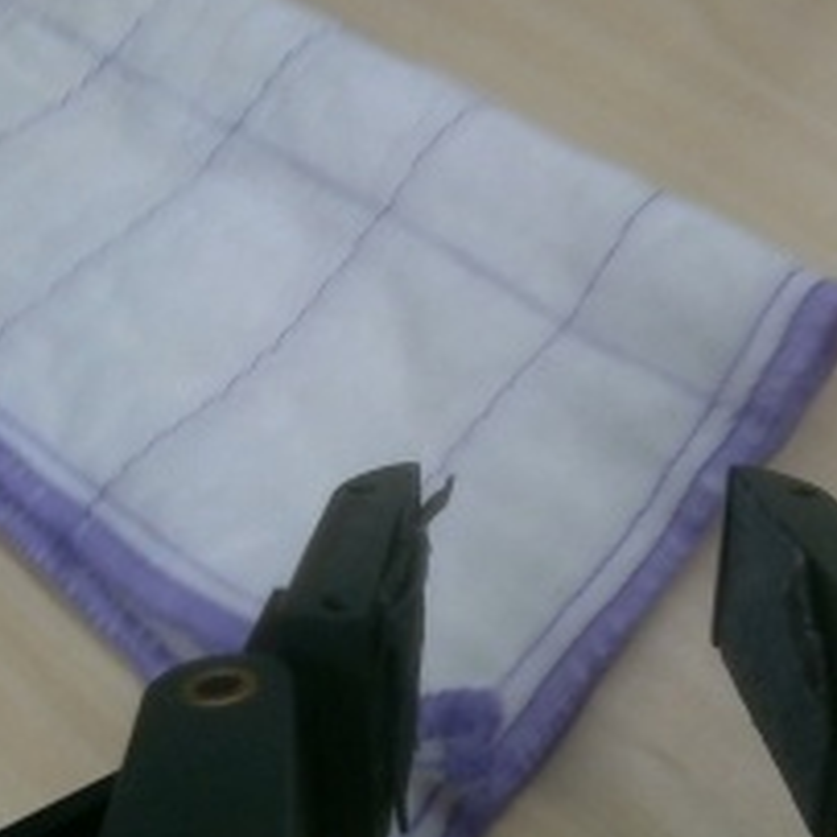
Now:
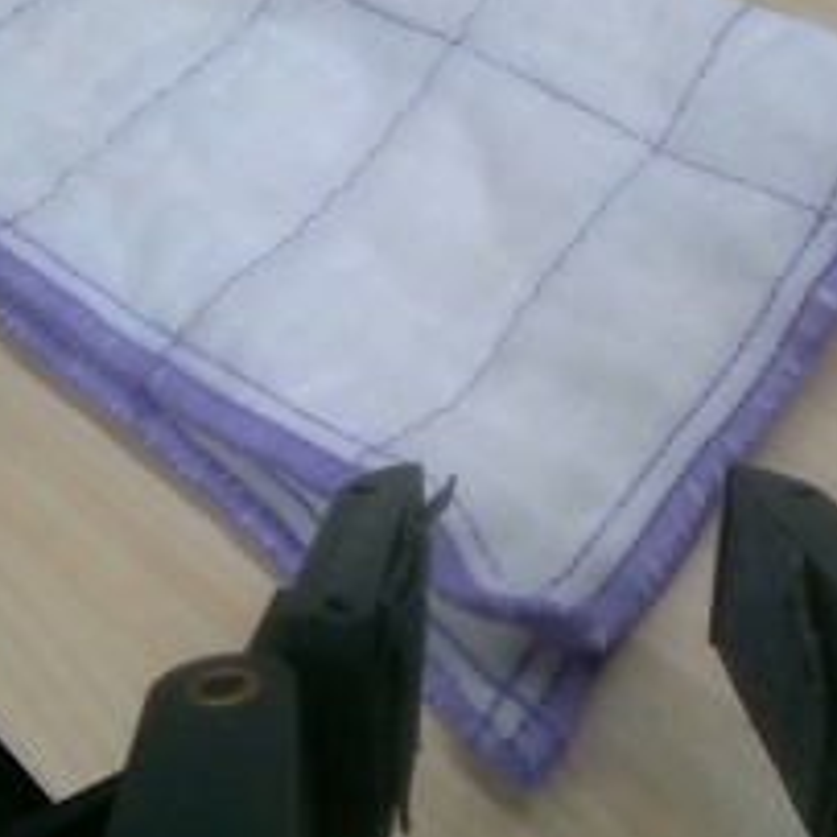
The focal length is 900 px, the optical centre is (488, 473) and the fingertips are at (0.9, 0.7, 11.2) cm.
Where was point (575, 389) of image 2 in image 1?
[473, 563]
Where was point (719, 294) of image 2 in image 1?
[614, 474]
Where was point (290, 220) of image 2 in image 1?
[219, 380]
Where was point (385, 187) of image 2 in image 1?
[310, 351]
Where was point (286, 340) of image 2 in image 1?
[205, 501]
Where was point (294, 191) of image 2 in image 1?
[224, 351]
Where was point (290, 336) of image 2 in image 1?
[210, 497]
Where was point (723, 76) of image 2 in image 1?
[630, 261]
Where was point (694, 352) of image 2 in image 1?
[587, 530]
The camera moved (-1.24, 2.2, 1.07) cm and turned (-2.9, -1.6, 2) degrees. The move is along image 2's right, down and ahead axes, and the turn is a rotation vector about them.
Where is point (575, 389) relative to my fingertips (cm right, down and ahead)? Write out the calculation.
Same point in image 1: (473, 563)
Lens distortion: small
Corrected for the turn = (473, 563) rotated by (2.9, 1.6, -2) degrees = (500, 517)
Parallax in y = 517 - 389 = 128 px
Pixels from centre = 517 - 473 = 44 px
Depth = (focal length × move down - pixels from centre × move ahead) / parallax = (900 × 2.2 - 44 × 1.07) / 128 = (1980 - 47.08) / 128 = 1932.92 / 128 = 15.1 cm
Right of the camera = (x - centre x) × depth / focal length = (575 - 488) × 15.1 / 900 = 1.5 cm
Down from the camera = (y - centre y) × depth / focal length = (389 - 473) × 15.1 / 900 = -1.4 cm
Offset = (right, down, depth) - fingertips = (1.5, -1.4, 15.1) - (0.9, 0.7, 11.2) = (0.6, -2.1, 3.9) cm
Is that point where the fingertips would close? no
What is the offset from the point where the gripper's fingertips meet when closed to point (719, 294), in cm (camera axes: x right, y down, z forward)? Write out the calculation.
Same point in image 1: (614, 474)
Lens distortion: small
Corrected for the turn = (614, 474) rotated by (2.9, 1.6, -2) degrees = (639, 423)
Parallax in y = 423 - 294 = 129 px
Pixels from centre = 423 - 473 = -50 px
Depth = (focal length × move down - pixels from centre × move ahead) / parallax = (900 × 2.2 - (-50) × 1.07) / 129 = (1980 - (-53.5)) / 129 = 2033.5 / 129 = 15.8 cm
Right of the camera = (x - centre x) × depth / focal length = (719 - 488) × 15.8 / 900 = 4.1 cm
Down from the camera = (y - centre y) × depth / focal length = (294 - 473) × 15.8 / 900 = -3.1 cm
Offset = (right, down, depth) - fingertips = (4.1, -3.1, 15.8) - (0.9, 0.7, 11.2) = (3.2, -3.8, 4.6) cm
Is that point where the fingertips would close? no
